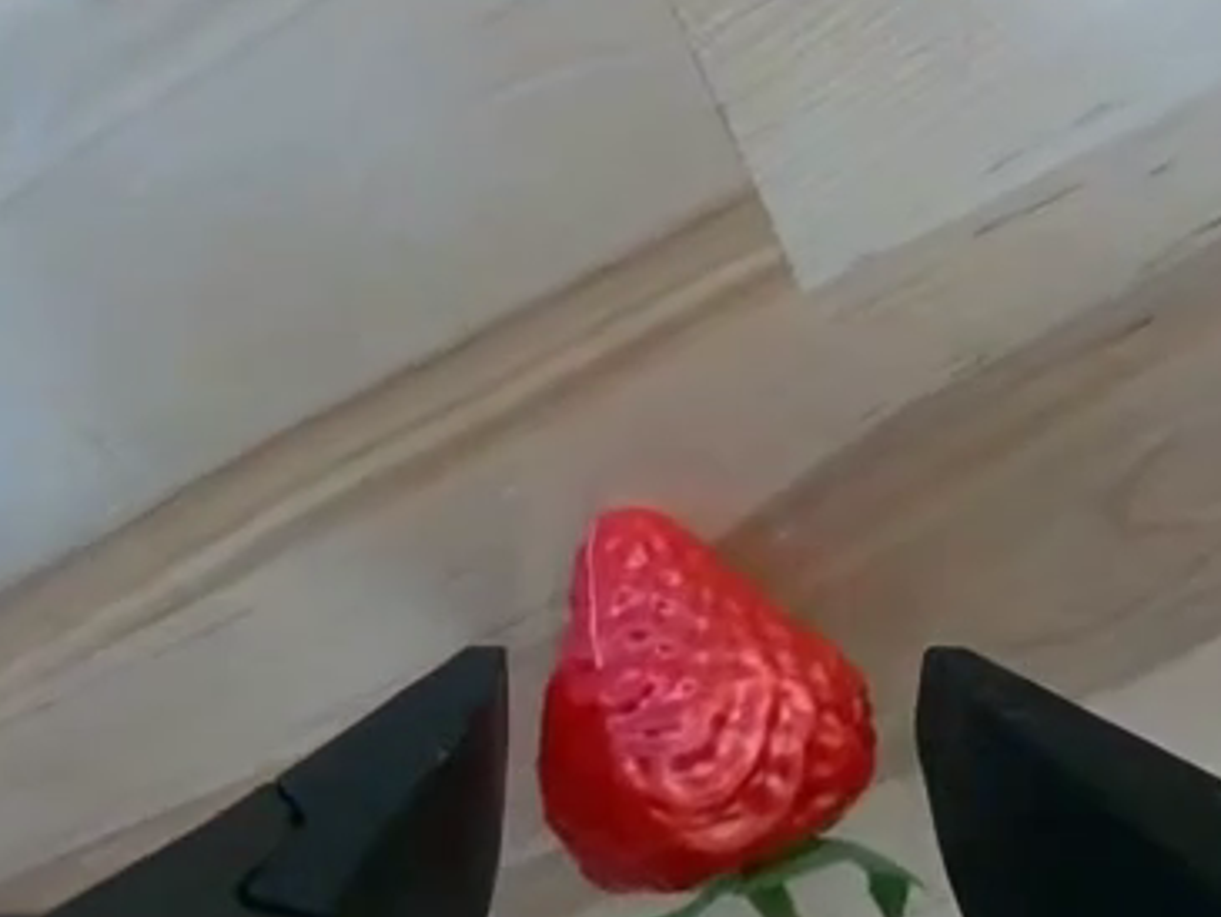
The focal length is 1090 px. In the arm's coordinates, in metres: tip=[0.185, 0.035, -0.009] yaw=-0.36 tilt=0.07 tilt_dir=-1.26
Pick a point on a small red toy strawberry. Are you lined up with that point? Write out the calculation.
Small red toy strawberry: pixel (704, 707)
Going straight down, the gripper lands at: (737, 704)
Error right in the picture ≈ -0.005 m
Error up in the picture ≈ 0.009 m
Picture right, in the arm's axes = (cos(yaw), sin(yaw)) = (cos(-0.36), sin(-0.36)) = (0.936, -0.352)
Picture up, in the arm's axes = (-sin(yaw), cos(yaw)) = (0.352, 0.936)
Move = error right · picture right + error up · picture up = -0.005 · (0.936, -0.352) + 0.009 · (0.352, 0.936) = (-0.002, 0.010) m
Goal = tip + move = (0.185, 0.035) + (-0.002, 0.010) = (0.183, 0.045) m
Length of the move = √((-0.002)² + 0.010²) = 0.010 m
Lined up (within 0.02 m)? 0.010 < 0.02, so yes
